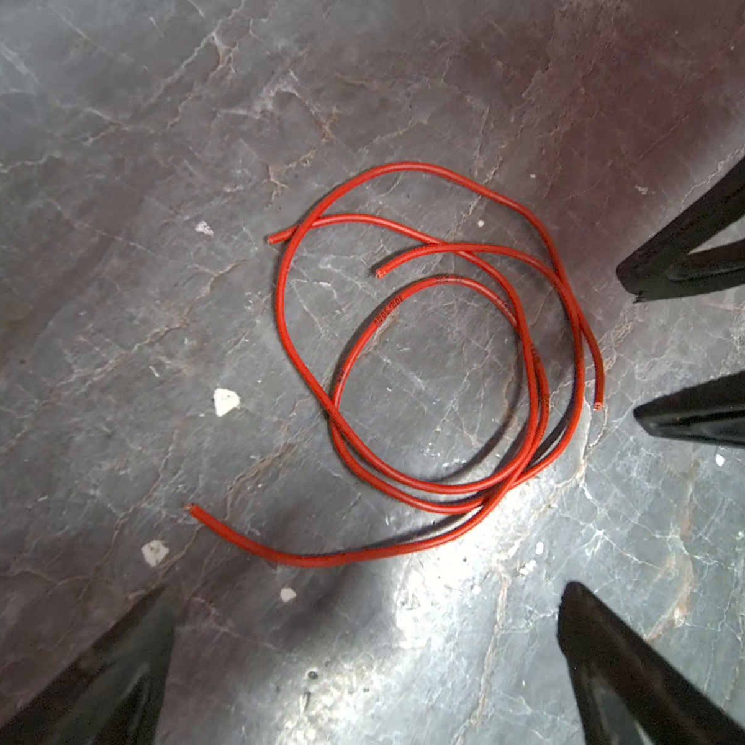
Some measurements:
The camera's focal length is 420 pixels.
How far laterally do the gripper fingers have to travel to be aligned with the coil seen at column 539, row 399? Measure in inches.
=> Right by 2.8 inches
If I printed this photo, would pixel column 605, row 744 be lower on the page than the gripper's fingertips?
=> Yes
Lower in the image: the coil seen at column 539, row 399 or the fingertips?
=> The fingertips
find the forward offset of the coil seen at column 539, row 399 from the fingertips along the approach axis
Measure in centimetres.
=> 8.6 centimetres
